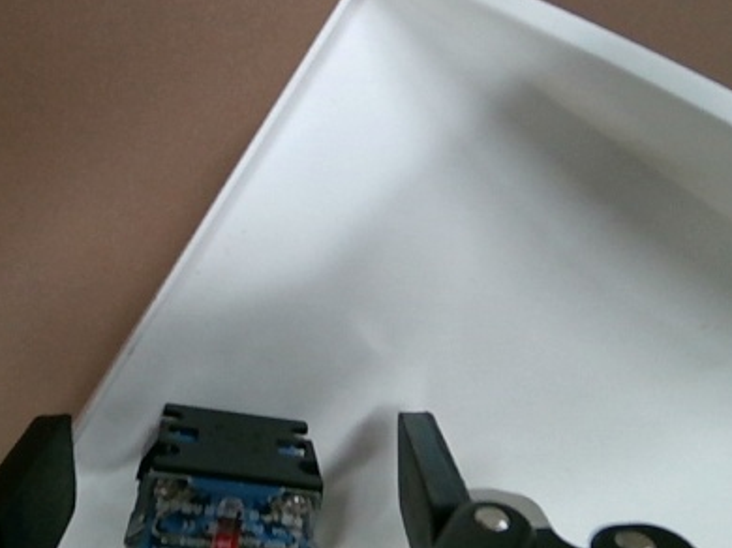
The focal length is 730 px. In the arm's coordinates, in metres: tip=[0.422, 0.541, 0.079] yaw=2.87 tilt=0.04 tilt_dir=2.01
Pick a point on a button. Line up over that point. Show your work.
Button: pixel (226, 511)
Where the gripper would land: (234, 440)
Error right in the image ≈ -0.001 m
Error up in the image ≈ 0.001 m
Image right, in the arm's axes = (cos(yaw), sin(yaw)) = (cos(2.87), sin(2.87)) = (-0.963, 0.268)
Image up, in the arm's axes = (-sin(yaw), cos(yaw)) = (-0.268, -0.963)
Move = error right * image right + error up * image up = -0.001 * (-0.963, 0.268) + 0.001 * (-0.268, -0.963) = (0.001, -0.001) m
Target = tip + move = (0.422, 0.541) + (0.001, -0.001) = (0.423, 0.540) m
Length of the move = sqrt(0.001^2 + (-0.001)^2) = 0.001 m
Lined up before the move (within 0.02 m)? 0.001 < 0.02, so yes
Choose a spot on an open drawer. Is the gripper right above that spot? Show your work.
Open drawer: pixel (579, 286)
Where the gripper would land: (234, 440)
Error right in the image ≈ 0.079 m
Error up in the image ≈ 0.033 m
Image right, in the arm's axes = (cos(yaw), sin(yaw)) = (cos(2.87), sin(2.87)) = (-0.963, 0.268)
Image up, in the arm's axes = (-sin(yaw), cos(yaw)) = (-0.268, -0.963)
Move = error right * image right + error up * image up = 0.079 * (-0.963, 0.268) + 0.033 * (-0.268, -0.963) = (-0.085, -0.011) m
Target = tip + move = (0.422, 0.541) + (-0.085, -0.011) = (0.337, 0.530) m
Length of the move = sqrt((-0.085)^2 + (-0.011)^2) = 0.086 m
Lined up (within 0.02 m)? 0.086 >= 0.02, so no
